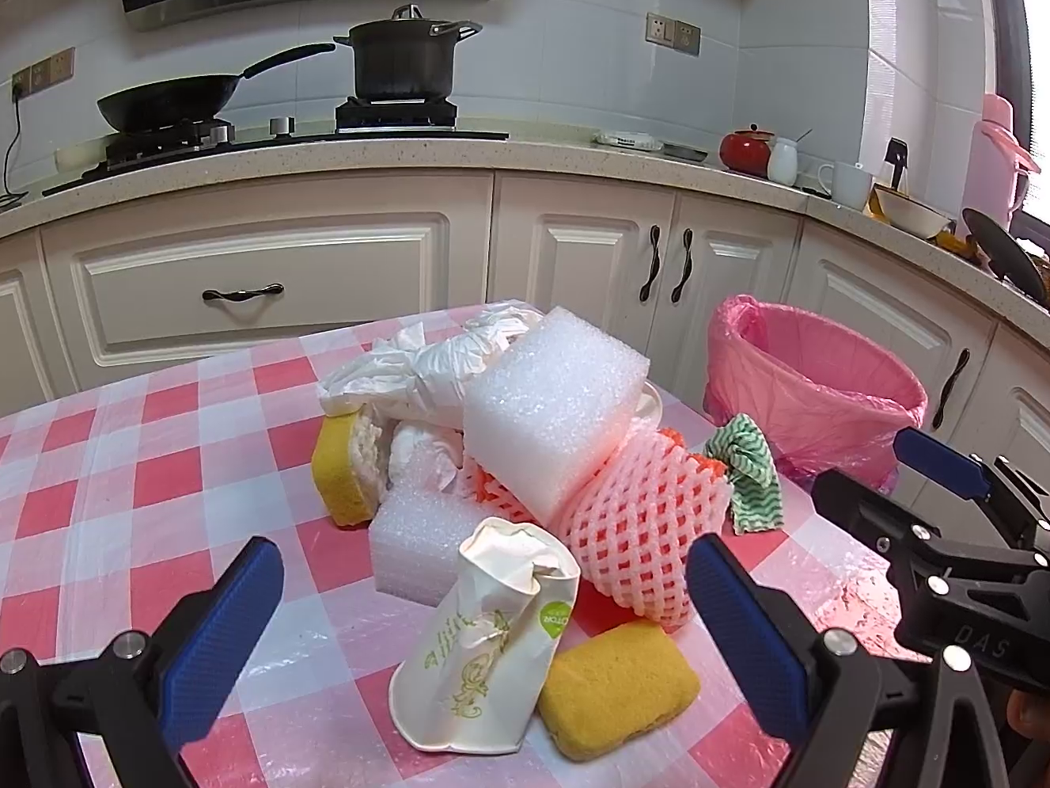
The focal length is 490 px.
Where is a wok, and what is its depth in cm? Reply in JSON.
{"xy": [151, 107], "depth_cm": 60.0}
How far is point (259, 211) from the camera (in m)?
0.585
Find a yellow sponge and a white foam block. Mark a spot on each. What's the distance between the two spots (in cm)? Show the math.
Yellow sponge: pixel (626, 682), depth ≈ 17.4 cm
White foam block: pixel (547, 414), depth ≈ 18.1 cm
Offset across the image ≈ 11.7 cm
Depth offset = 18.1 − 17.4 = 0.7 cm
Total distance = √(offset across the image² + depth offset²) = √(11.7² + 0.7²) = 11.7 cm
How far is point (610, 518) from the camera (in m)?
0.198
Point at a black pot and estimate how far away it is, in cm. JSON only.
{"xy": [401, 53], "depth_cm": 68.0}
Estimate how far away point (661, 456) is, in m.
0.200
